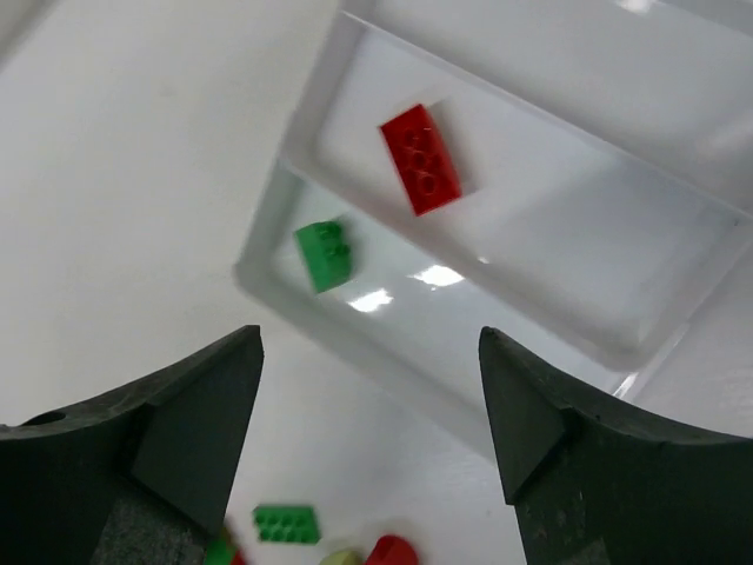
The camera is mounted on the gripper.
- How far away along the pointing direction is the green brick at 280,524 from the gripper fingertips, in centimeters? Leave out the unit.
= 1.6
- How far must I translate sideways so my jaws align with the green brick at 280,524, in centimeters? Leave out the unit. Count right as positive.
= -9.0
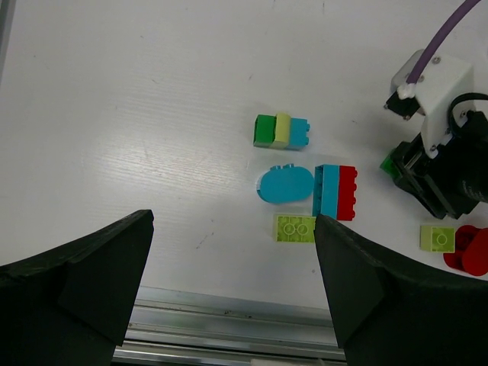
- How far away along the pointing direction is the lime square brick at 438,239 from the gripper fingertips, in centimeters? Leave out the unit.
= 9.9
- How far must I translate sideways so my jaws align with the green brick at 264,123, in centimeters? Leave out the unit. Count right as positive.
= 2.8
